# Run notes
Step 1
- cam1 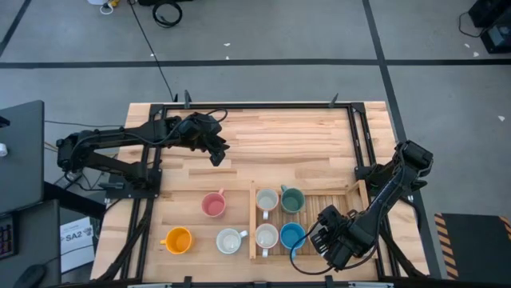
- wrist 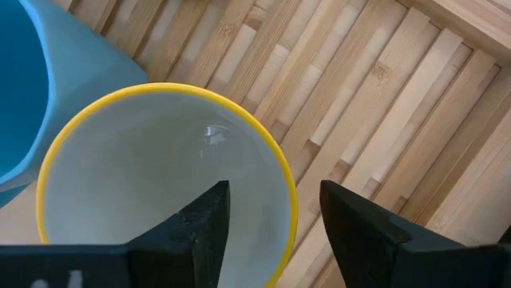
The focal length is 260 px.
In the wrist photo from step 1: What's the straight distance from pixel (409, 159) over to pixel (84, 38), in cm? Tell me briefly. Just about 21.0 cm.
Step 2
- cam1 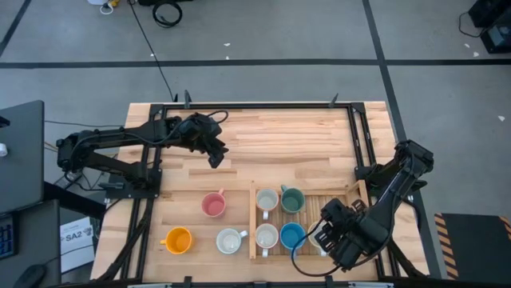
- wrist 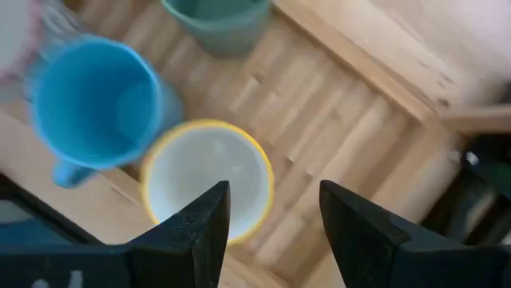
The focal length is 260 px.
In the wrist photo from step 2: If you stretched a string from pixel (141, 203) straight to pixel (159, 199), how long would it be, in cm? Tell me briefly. Straight line: 11.7 cm.
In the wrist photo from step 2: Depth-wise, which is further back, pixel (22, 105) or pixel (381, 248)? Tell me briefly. Probably pixel (22, 105).
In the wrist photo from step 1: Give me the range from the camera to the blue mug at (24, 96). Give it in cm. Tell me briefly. Roughly 16.3 cm.
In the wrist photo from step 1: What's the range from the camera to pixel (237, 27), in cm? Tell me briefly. The camera is 17.9 cm from pixel (237, 27).
